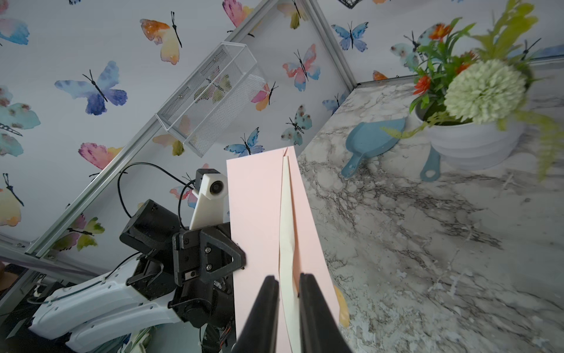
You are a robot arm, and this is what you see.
**Straight-line distance, gripper fingertips to the envelope? I need it in centimetres. Digits only.**
14.5

